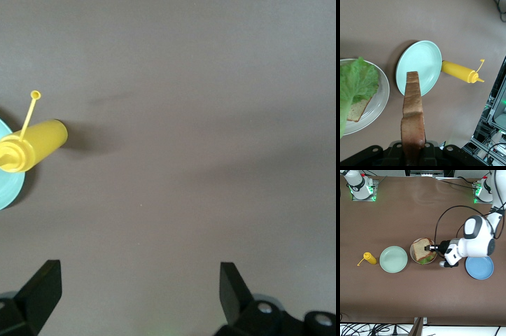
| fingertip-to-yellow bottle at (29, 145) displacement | 14.3cm to the left, 6.9cm up and 16.7cm forward |
